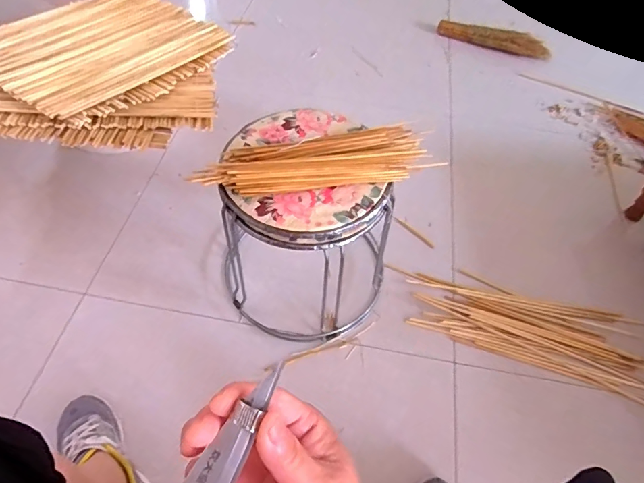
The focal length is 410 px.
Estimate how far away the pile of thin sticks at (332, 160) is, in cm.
65.2
